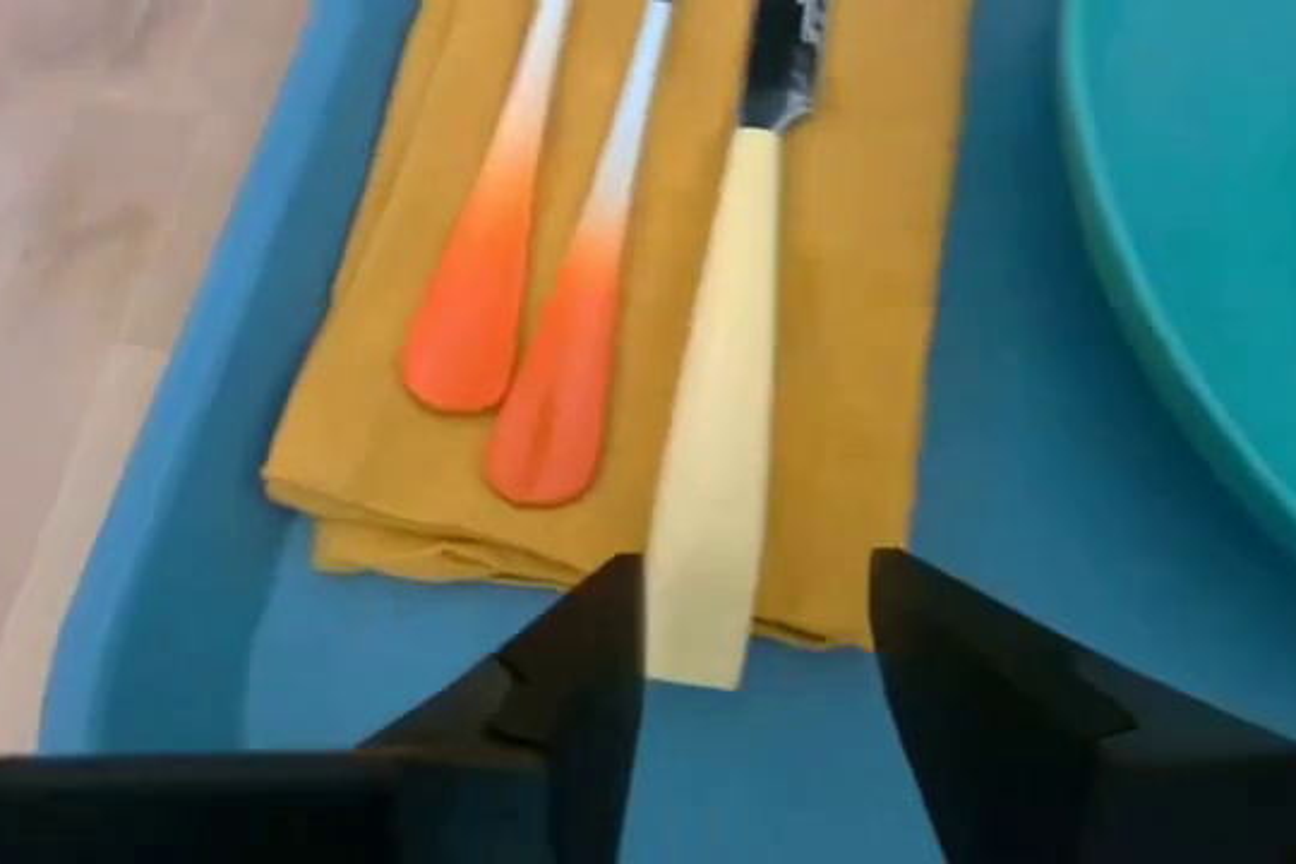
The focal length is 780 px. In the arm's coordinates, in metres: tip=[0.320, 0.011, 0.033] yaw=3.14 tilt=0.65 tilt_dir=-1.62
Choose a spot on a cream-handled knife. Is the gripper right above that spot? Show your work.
Cream-handled knife: pixel (716, 457)
Where the gripper would land: (734, 593)
Gap right in the image ≈ -0.003 m
Gap up in the image ≈ 0.024 m
Image right, in the arm's axes = (cos(yaw), sin(yaw)) = (cos(3.14), sin(3.14)) = (-1.000, 0.002)
Image up, in the arm's axes = (-sin(yaw), cos(yaw)) = (-0.002, -1.000)
Move = gap right * image right + gap up * image up = -0.003 * (-1.000, 0.002) + 0.024 * (-0.002, -1.000) = (0.003, -0.024) m
Goal = tip + move = (0.320, 0.011) + (0.003, -0.024) = (0.323, -0.013) m
Length of the move = sqrt(0.003^2 + (-0.024)^2) = 0.024 m
Lined up (within 0.02 m)? 0.024 >= 0.02, so no
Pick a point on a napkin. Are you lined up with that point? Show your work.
Napkin: pixel (889, 361)
Where the gripper would land: (734, 593)
Gap right in the image ≈ 0.031 m
Gap up in the image ≈ 0.044 m
Image right, in the arm's axes = (cos(yaw), sin(yaw)) = (cos(3.14), sin(3.14)) = (-1.000, 0.002)
Image up, in the arm's axes = (-sin(yaw), cos(yaw)) = (-0.002, -1.000)
Move = gap right * image right + gap up * image up = 0.031 * (-1.000, 0.002) + 0.044 * (-0.002, -1.000) = (-0.031, -0.044) m
Goal = tip + move = (0.320, 0.011) + (-0.031, -0.044) = (0.289, -0.033) m
Length of the move = sqrt((-0.031)^2 + (-0.044)^2) = 0.054 m
Lined up (within 0.02 m)? 0.054 >= 0.02, so no
